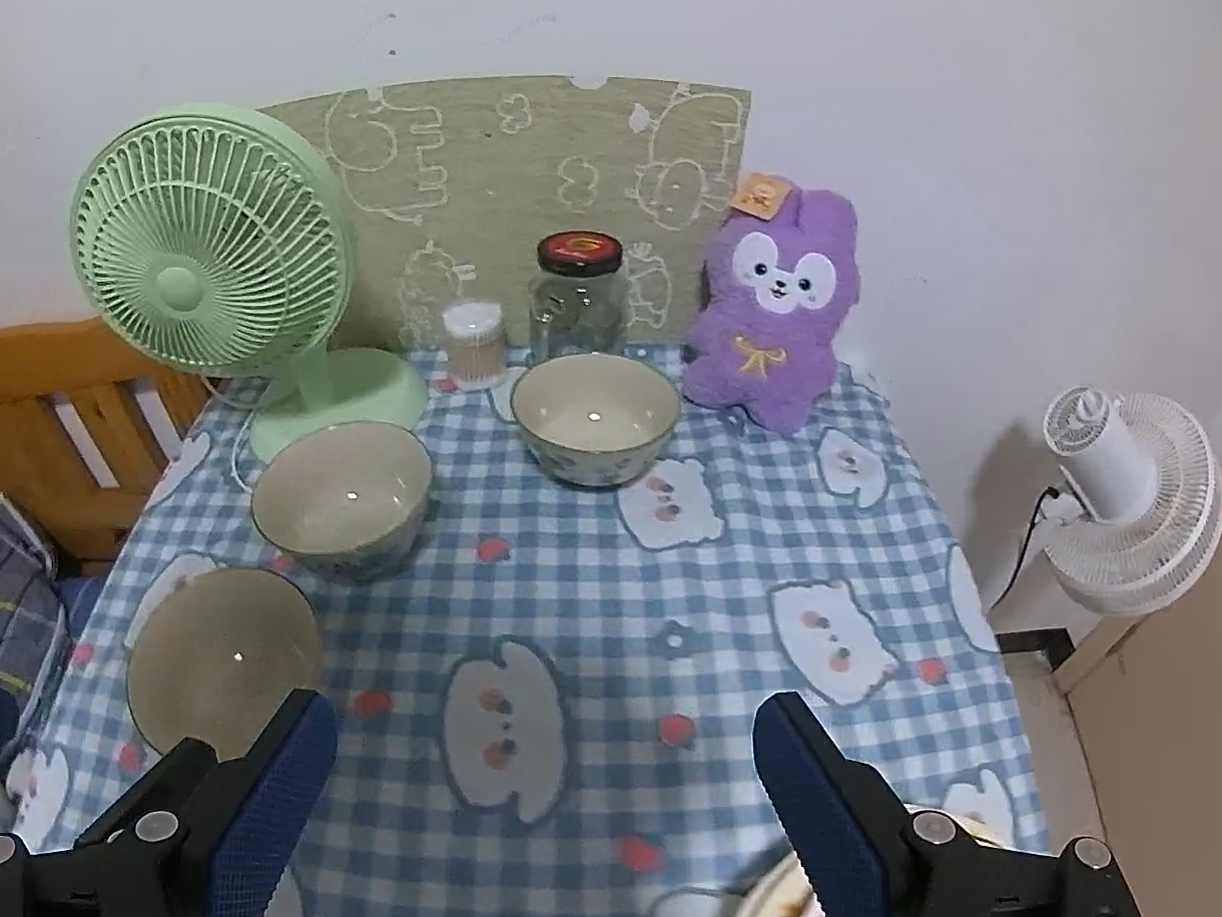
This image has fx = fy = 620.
Query: Dragging a cursor across the photo from the right edge to the left edge, which would it pass first, the purple plush or the green fan?
Result: The purple plush.
Query: Is the green fan most distant from the left or right edge of the photo?
Result: Right.
Query: If a depth image from this camera shows near things brighter, would the purple plush appear darker than the green fan?
Result: Yes.
